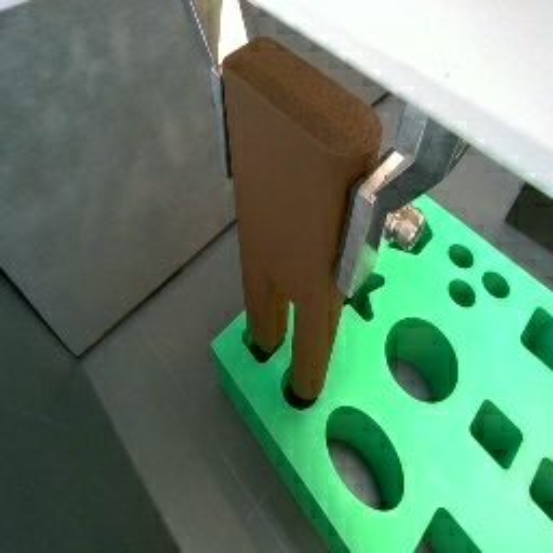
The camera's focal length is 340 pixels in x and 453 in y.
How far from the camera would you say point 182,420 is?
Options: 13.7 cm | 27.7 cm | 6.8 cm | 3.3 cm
27.7 cm

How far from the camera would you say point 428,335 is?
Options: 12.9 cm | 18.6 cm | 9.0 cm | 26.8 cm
26.8 cm

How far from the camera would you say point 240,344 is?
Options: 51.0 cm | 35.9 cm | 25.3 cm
25.3 cm

